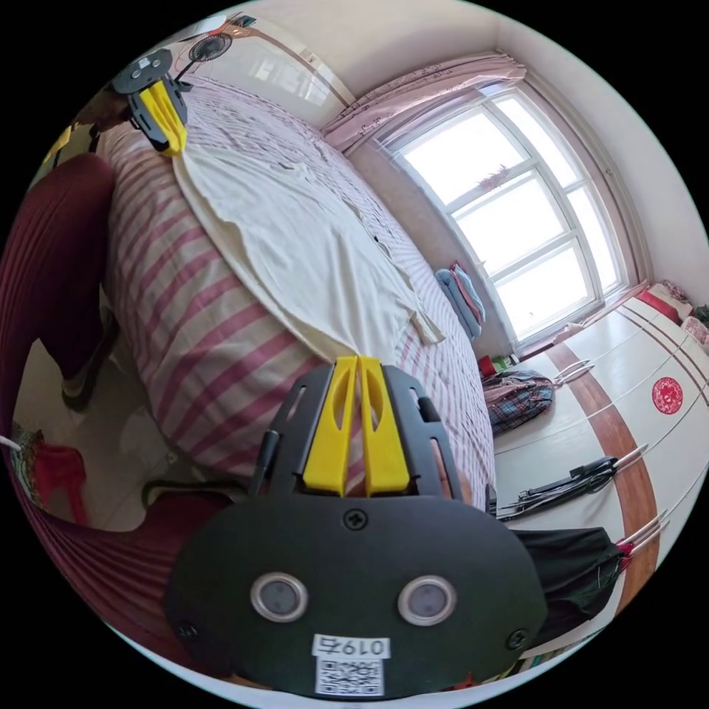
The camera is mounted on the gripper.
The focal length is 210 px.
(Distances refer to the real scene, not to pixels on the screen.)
Please determine how far apart the spot at (479, 295) and the spot at (346, 173) are.
Answer:
The real-world distance between the spot at (479, 295) and the spot at (346, 173) is approximately 1.692 m.
How far do you reckon the spot at (384, 306) is from the spot at (278, 220)?
Answer:
The distance of the spot at (384, 306) from the spot at (278, 220) is about 0.263 m.
I'd like the distance from the camera to the spot at (384, 306).
Answer:
The z-distance from the camera to the spot at (384, 306) is 0.429 m.
Tell me: the spot at (440, 296) or the spot at (416, 204), which is nearer the camera?
Answer:
Of the spot at (440, 296) and the spot at (416, 204), the one in front from the camera's view is the spot at (440, 296).
Compare the depth of the spot at (278, 220) and the spot at (479, 295). Which is farther?
Answer:
Measured from the camera, the farther of the spot at (278, 220) and the spot at (479, 295) is the spot at (479, 295).
Depth of the spot at (346, 173) from the viewer?
Answer:
Judging by eye, the spot at (346, 173) is 1.059 m from the camera.
Please compute the straight-line distance between the spot at (440, 296) and the spot at (217, 342).
Answer:
From the spot at (440, 296) to the spot at (217, 342) it is 1.330 m.
What is the distance between the camera and the spot at (217, 342)?
Answer:
Along the camera's viewing axis, the spot at (217, 342) is 0.157 m out.
